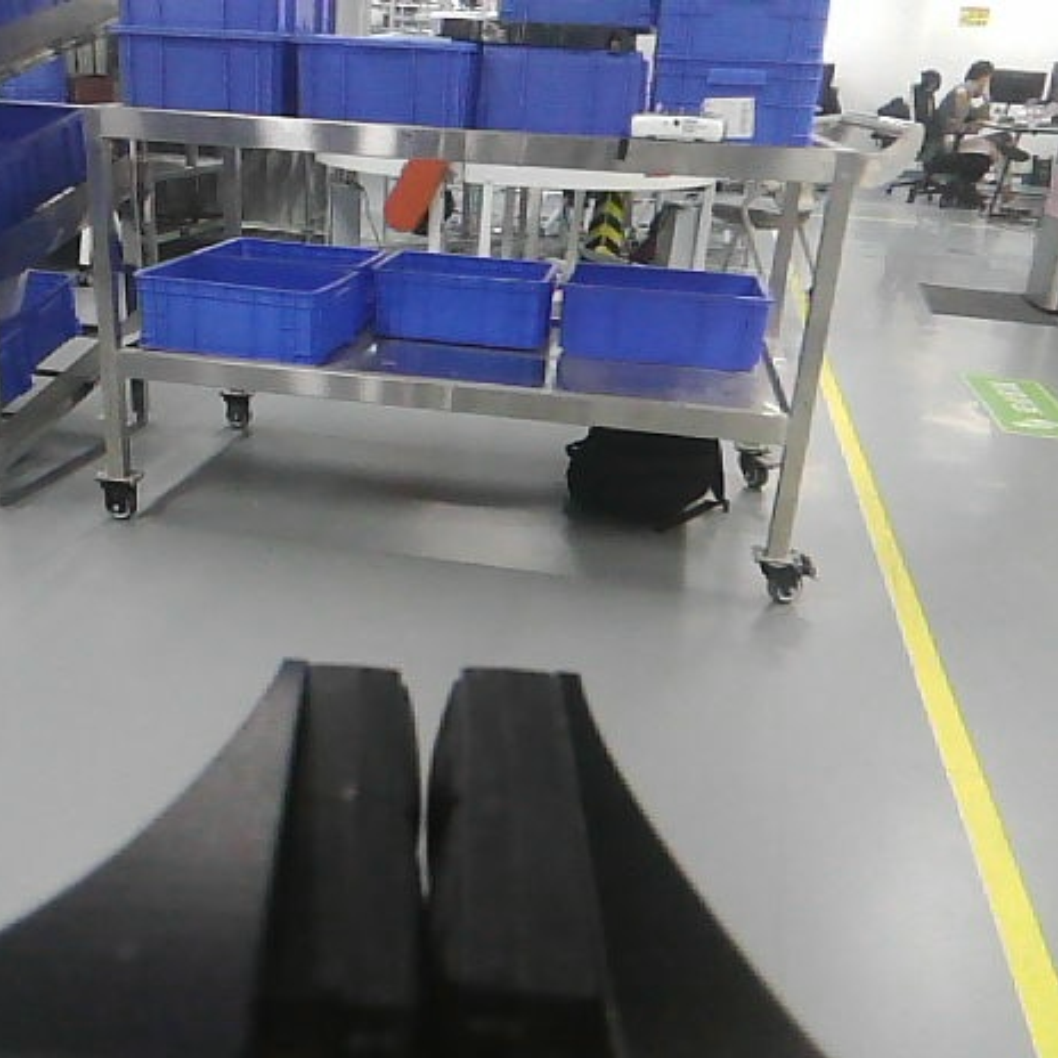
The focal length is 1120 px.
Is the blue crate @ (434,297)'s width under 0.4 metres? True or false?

True

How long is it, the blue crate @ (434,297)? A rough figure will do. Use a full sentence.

The longest side of the blue crate @ (434,297) is approximately 0.4 metres.

